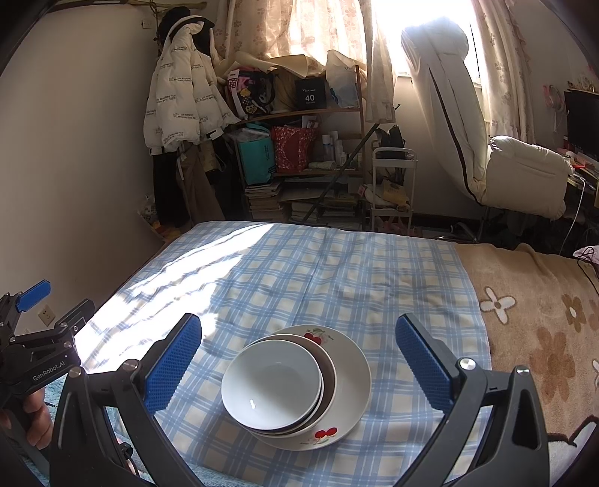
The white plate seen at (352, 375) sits 28 centimetres from the camera.
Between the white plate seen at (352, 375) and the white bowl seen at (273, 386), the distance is 11 centimetres.
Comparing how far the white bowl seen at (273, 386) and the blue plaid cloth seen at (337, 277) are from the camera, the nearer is the white bowl.
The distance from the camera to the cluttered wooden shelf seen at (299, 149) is 112 centimetres.
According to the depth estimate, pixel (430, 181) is 123 centimetres from the camera.
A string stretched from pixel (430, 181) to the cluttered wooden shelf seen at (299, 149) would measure 82 centimetres.
